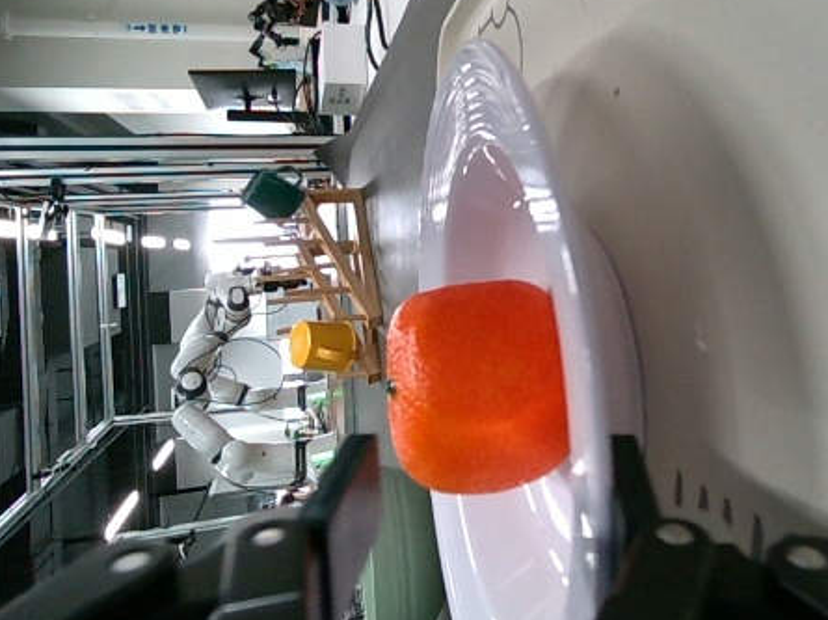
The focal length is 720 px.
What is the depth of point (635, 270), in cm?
19.4
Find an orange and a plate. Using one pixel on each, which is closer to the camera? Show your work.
Orange: at (475, 378), depth ≈ 20.8 cm
Plate: at (529, 555), depth ≈ 24.7 cm
Depths: 20.8 < 24.7
Closer: orange
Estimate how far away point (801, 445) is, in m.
0.131
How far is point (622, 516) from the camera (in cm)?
12.3
